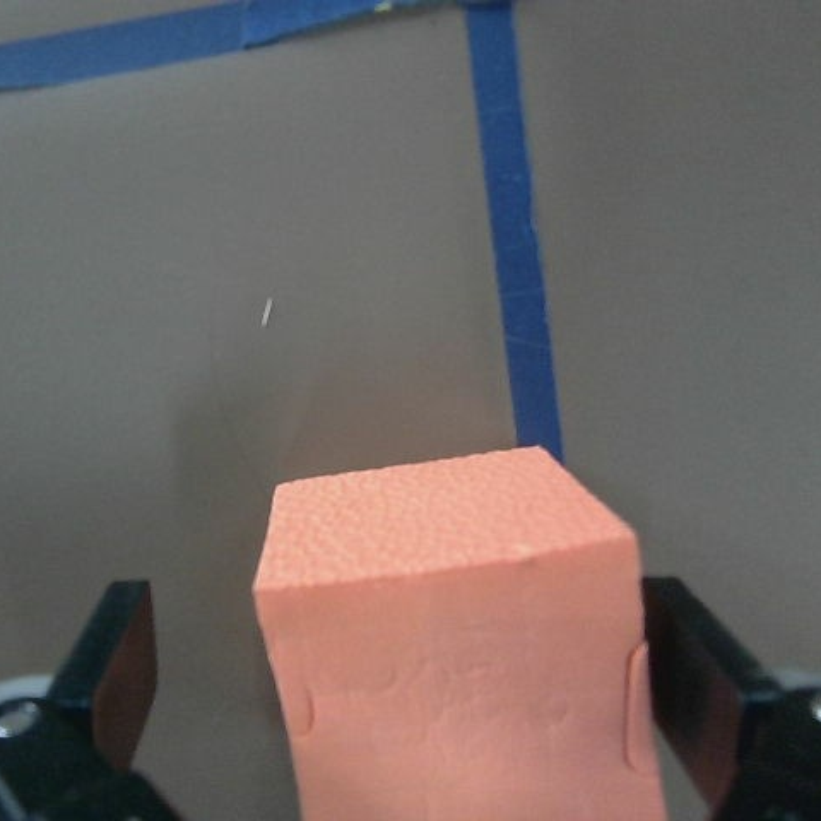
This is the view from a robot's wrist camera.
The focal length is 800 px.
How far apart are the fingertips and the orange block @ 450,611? That's about 3.9 cm.
